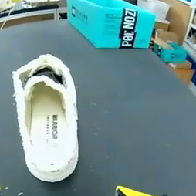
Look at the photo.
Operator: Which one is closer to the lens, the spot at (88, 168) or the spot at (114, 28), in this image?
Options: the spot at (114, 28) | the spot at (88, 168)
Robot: the spot at (88, 168)
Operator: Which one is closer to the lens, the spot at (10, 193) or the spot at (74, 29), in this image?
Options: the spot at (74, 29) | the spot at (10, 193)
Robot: the spot at (10, 193)
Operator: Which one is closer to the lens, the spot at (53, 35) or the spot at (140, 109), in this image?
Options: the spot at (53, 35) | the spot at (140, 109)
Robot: the spot at (140, 109)
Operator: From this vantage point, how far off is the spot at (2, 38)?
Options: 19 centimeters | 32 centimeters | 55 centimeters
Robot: 55 centimeters
